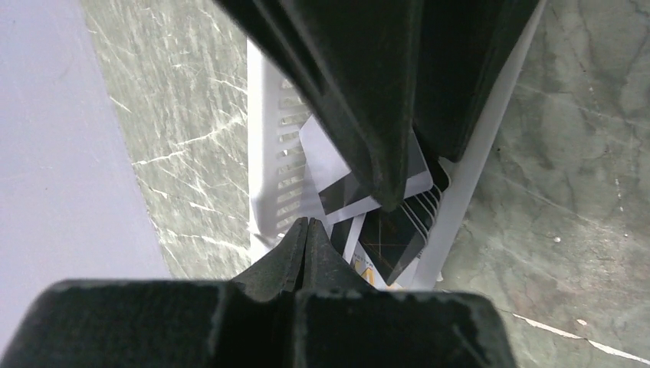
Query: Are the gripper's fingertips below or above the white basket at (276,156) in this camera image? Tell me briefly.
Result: In the camera image, the gripper's fingertips are below the white basket at (276,156).
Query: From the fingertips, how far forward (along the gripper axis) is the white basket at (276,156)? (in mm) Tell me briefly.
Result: 43 mm more.
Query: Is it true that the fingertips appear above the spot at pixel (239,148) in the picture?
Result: No.
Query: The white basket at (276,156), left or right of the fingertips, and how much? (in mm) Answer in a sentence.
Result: I'd say 20 mm left.
